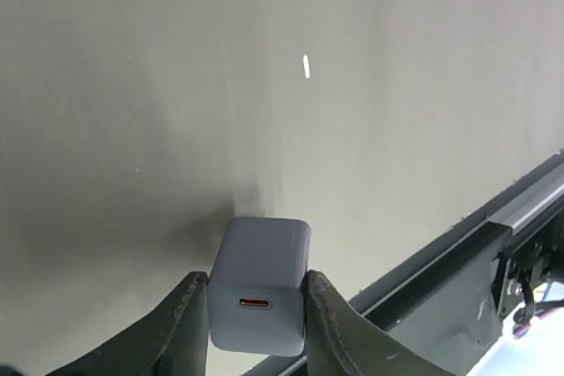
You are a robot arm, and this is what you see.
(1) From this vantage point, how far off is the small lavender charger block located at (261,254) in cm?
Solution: 14.6 cm from the camera.
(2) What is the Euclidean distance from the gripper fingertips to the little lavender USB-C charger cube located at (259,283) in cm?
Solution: 1.3 cm in a straight line.
